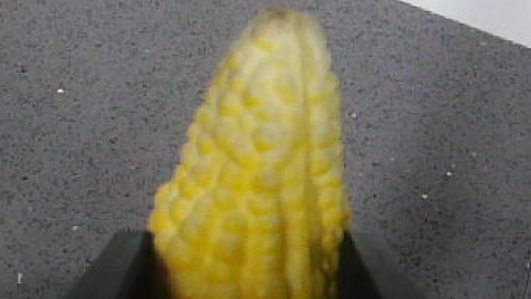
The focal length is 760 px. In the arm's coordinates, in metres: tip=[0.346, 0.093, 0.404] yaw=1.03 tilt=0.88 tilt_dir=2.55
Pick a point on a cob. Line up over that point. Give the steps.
Cob: at (250, 219)
Where the gripper would land: (246, 290)
Offset right in the image ≈ -0.001 m
Offset up in the image ≈ 0.004 m
Image right, in the arm's axes = (cos(yaw), sin(yaw)) = (cos(1.03), sin(1.03)) = (0.515, 0.857)
Image up, in the arm's axes = (-sin(yaw), cos(yaw)) = (-0.857, 0.515)
Move = offset right × image right + offset up × image up = -0.001 × (0.515, 0.857) + 0.004 × (-0.857, 0.515) = (-0.004, 0.001) m
Target = tip + move = (0.346, 0.093) + (-0.004, 0.001) = (0.342, 0.094) m
Length of the move = √((-0.004)² + 0.001²) = 0.004 m
Lined up to begin with (within 0.02 m)? 0.004 < 0.02, so yes
